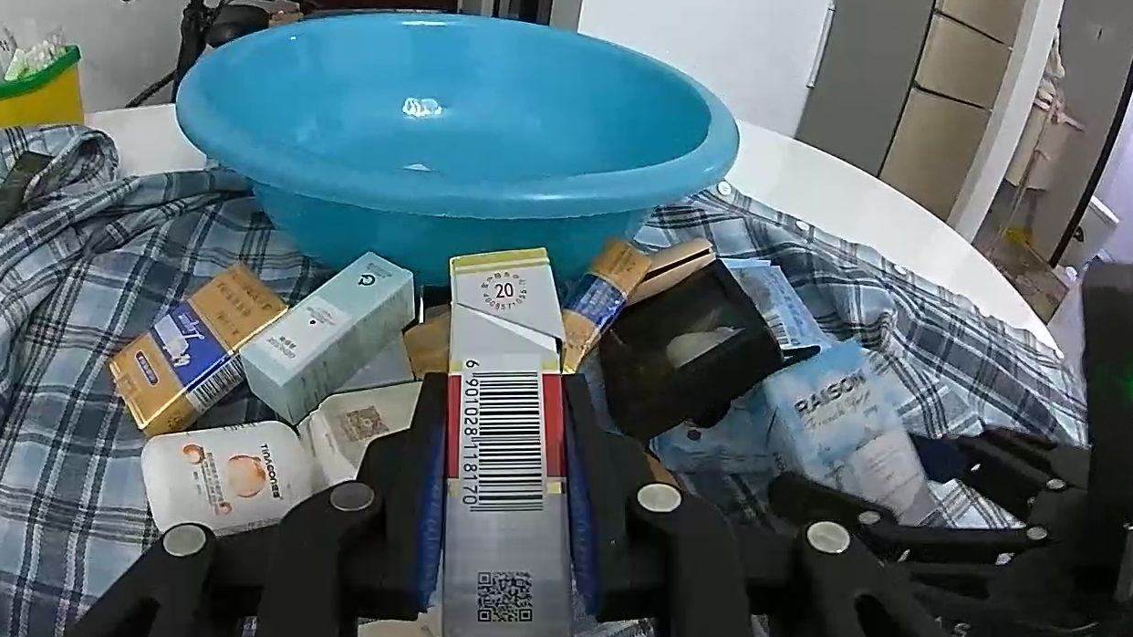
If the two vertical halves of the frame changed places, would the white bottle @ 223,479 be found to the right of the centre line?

yes

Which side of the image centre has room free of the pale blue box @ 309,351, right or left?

right

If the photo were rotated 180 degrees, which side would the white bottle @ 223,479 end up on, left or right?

right

